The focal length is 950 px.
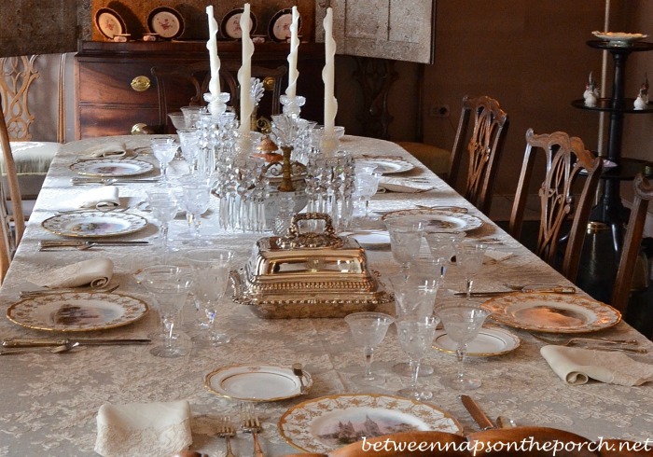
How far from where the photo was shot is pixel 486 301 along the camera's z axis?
1.76 m

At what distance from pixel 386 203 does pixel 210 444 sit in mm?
1494

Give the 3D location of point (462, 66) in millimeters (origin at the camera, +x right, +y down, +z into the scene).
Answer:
(782, -932, 5473)

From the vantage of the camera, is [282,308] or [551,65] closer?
[282,308]

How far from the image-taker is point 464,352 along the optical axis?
1.40m

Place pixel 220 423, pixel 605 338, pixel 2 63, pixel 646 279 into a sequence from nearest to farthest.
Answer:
pixel 220 423
pixel 605 338
pixel 646 279
pixel 2 63

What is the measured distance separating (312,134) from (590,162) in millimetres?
704

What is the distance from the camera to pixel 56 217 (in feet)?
7.77

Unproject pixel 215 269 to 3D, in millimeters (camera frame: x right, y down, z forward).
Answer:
(-178, 65, 1519)

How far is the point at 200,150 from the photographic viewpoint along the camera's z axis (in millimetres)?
2764

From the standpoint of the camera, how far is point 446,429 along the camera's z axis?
3.97ft

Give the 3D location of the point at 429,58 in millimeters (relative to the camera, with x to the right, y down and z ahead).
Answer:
(519, -858, 4789)

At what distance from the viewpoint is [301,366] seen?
1.44 meters

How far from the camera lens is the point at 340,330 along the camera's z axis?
163cm

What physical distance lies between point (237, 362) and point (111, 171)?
1.62 meters

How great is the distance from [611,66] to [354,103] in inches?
59.3

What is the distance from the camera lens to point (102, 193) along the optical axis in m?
2.57

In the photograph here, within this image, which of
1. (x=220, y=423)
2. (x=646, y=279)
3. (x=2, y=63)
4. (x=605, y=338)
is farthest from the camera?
(x=2, y=63)

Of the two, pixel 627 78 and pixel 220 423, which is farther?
pixel 627 78

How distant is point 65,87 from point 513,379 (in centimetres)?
408

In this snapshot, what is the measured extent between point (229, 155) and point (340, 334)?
700 millimetres

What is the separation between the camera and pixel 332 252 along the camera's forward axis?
5.75 ft

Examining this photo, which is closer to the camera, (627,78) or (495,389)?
(495,389)
